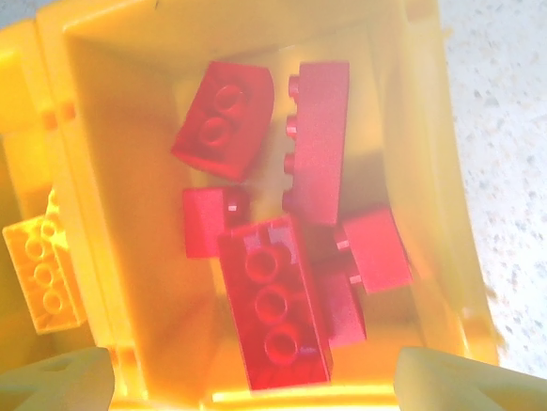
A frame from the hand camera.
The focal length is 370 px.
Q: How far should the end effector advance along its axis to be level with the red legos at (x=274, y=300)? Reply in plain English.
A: Something like 4.7 centimeters.
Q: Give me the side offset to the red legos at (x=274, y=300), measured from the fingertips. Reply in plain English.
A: 0.9 centimeters to the right to line up with the red legos at (x=274, y=300).
